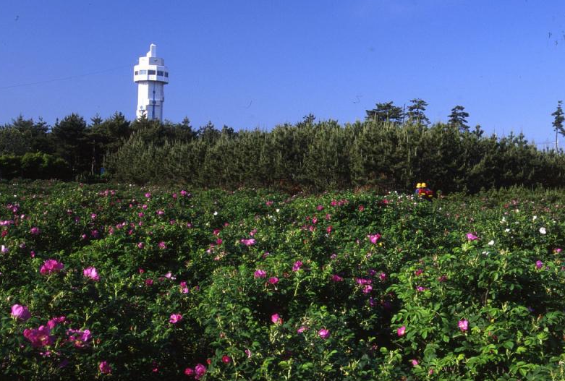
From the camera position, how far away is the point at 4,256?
148 inches

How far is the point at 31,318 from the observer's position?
209 centimetres

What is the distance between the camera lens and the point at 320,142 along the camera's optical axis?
1619 cm

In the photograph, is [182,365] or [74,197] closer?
[182,365]

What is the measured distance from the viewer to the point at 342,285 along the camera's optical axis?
3.38m

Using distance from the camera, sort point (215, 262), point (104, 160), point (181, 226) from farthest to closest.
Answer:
point (104, 160), point (181, 226), point (215, 262)

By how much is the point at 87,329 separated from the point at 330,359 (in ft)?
3.65

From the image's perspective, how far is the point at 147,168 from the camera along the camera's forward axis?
24574 millimetres

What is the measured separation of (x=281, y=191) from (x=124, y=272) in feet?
43.0

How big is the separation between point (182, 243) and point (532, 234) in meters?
3.90

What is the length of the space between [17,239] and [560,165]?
1745 centimetres

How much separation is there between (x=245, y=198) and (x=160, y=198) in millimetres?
1386

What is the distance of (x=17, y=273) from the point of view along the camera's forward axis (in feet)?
11.7

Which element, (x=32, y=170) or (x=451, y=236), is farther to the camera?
(x=32, y=170)

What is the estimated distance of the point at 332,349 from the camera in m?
2.39

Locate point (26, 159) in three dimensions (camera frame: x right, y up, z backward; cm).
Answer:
(-1304, 158, -2554)

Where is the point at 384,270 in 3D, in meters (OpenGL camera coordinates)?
(0.78, -0.62, -3.88)

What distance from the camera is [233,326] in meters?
2.58

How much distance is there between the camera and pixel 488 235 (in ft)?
17.7

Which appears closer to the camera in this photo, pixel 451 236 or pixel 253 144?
pixel 451 236

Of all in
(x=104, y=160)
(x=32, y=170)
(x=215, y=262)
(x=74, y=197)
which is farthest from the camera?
(x=104, y=160)

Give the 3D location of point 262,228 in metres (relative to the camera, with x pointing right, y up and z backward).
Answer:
(-0.22, -0.41, -5.43)

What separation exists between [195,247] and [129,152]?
23.5 meters
